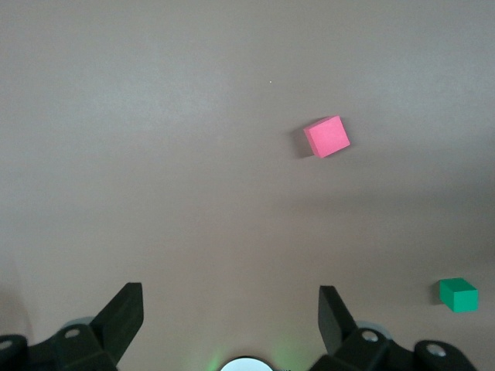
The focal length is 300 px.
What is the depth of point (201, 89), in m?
0.59
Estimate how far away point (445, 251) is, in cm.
65.6
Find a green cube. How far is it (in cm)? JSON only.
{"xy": [458, 293], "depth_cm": 62.5}
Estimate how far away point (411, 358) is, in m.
0.10
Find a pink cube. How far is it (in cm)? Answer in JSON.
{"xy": [327, 137], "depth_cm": 54.9}
